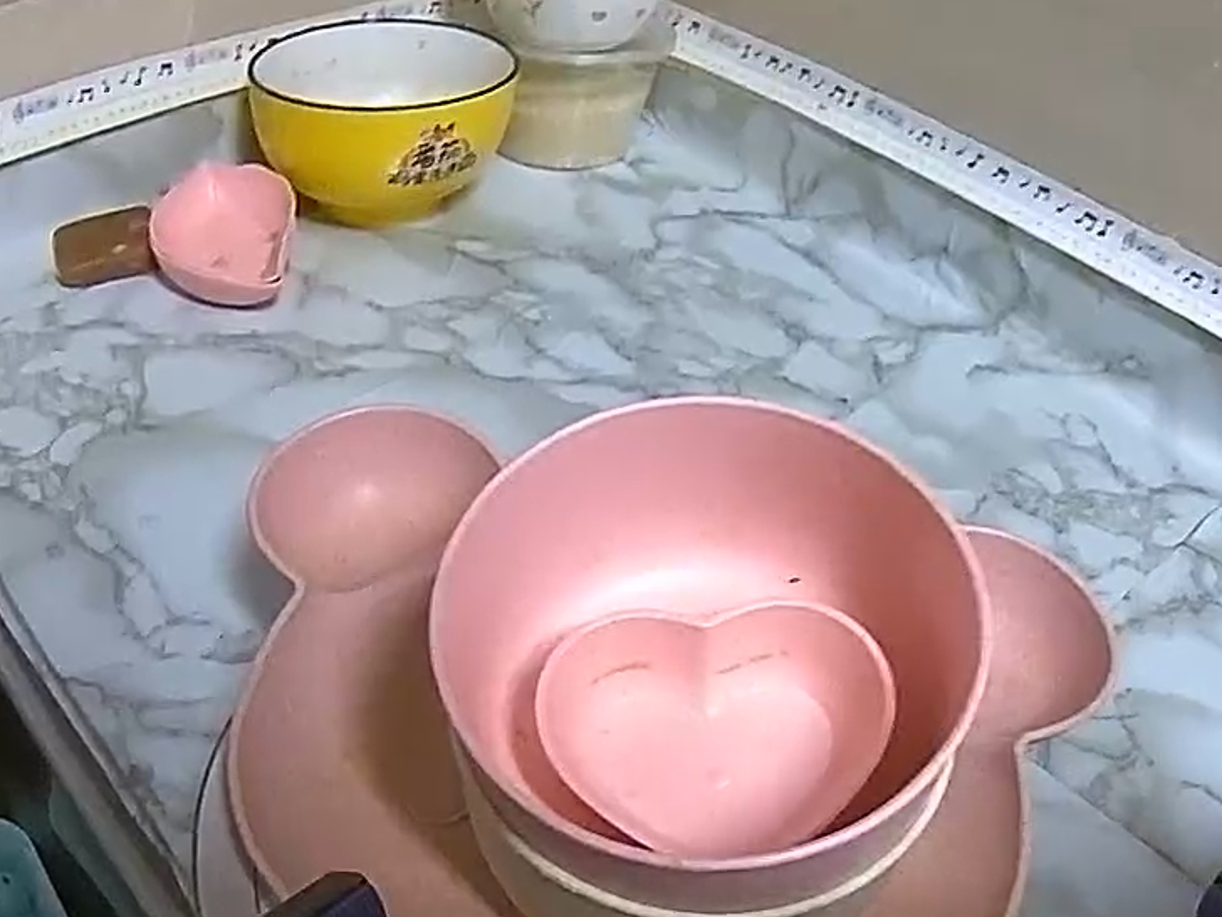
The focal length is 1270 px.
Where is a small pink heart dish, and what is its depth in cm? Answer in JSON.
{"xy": [717, 716], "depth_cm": 29.0}
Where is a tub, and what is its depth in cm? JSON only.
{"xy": [579, 113], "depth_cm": 63.0}
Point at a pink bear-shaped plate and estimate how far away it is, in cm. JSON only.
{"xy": [356, 539], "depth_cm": 34.4}
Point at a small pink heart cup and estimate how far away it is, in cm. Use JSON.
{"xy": [230, 232], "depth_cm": 50.7}
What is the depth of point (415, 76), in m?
0.60
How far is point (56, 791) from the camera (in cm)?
35.5
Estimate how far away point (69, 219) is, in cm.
52.2
